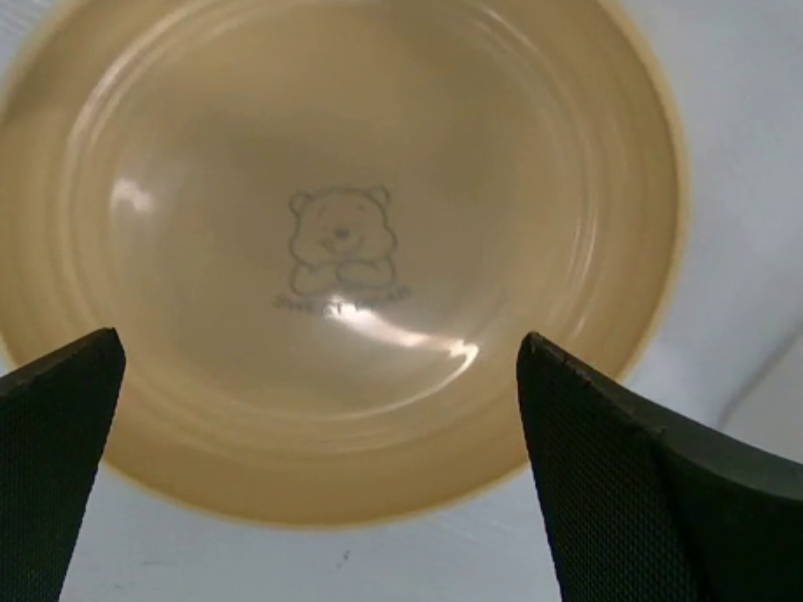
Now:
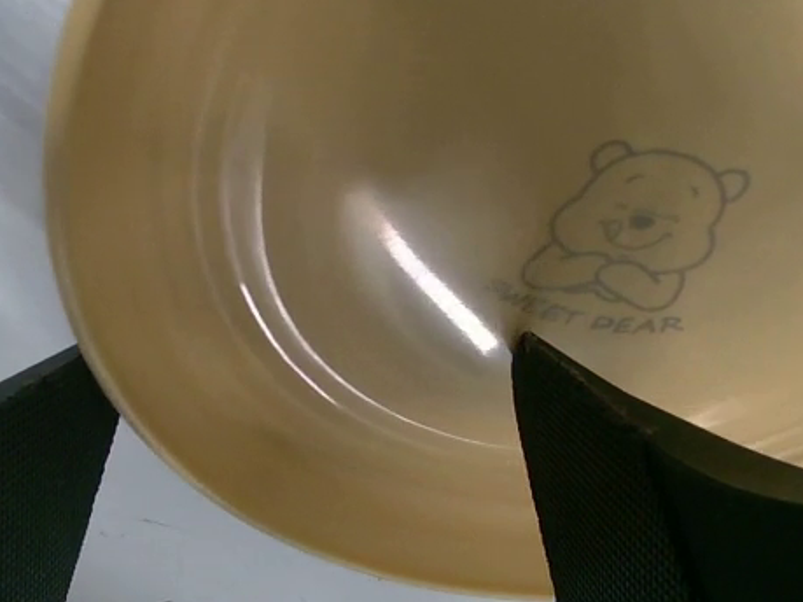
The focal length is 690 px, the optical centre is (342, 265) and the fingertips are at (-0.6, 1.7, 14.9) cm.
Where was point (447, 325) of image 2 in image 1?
[261, 335]
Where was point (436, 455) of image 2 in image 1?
[299, 431]
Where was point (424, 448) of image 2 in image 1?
[292, 428]
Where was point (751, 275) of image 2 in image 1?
[430, 245]
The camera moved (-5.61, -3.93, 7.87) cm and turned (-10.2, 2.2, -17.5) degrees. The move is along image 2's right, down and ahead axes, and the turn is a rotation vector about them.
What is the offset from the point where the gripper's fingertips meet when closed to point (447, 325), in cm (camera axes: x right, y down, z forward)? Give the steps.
In image 1: (261, 335)
Lens distortion: small
Corrected for the turn = (261, 335) rotated by (10.2, -2.2, 17.5) degrees = (236, 182)
Disparity in x = 236 − 447 = -211 px
Pixels from centre = 236 − 342 = -106 px
Depth = (focal length × move right − pixels from centre × move ahead) / disparity = (690 × (-5.61) − (-106) × 7.87) / (-211) = (-3870.9 − (-834.22)) / (-211) = -3036.68 / (-211) = 14.4 cm
Right of the camera = (x − centre x) × depth / focal length = (447 − 342) × 14.4 / 690 = 2.2 cm
Down from the camera = (y − centre y) × depth / focal length = (325 − 265) × 14.4 / 690 = 1.3 cm
Offset = (right, down, depth) − fingertips = (2.2, 1.3, 14.4) − (-0.6, 1.7, 14.9) = (2.8, -0.4, -0.5) cm
Between the fingers? maybe
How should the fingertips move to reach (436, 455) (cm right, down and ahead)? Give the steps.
In image 1: (299, 431)
Lens distortion: small
Corrected for the turn = (299, 431) rotated by (10.2, -2.2, 17.5) degrees = (245, 283)
Disparity in x = 245 − 436 = -191 px
Pixels from centre = 245 − 342 = -97 px
Depth = (focal length × move right − pixels from centre × move ahead) / disparity = (690 × (-5.61) − (-97) × 7.87) / (-191) = (-3870.9 − (-763.39)) / (-191) = -3107.51 / (-191) = 16.3 cm
Right of the camera = (x − centre x) × depth / focal length = (436 − 342) × 16.3 / 690 = 2.2 cm
Down from the camera = (y − centre y) × depth / focal length = (455 − 265) × 16.3 / 690 = 4.5 cm
Offset = (right, down, depth) − fingertips = (2.2, 4.5, 16.3) − (-0.6, 1.7, 14.9) = (2.8, 2.8, 1.4) cm
Between the fingers? no
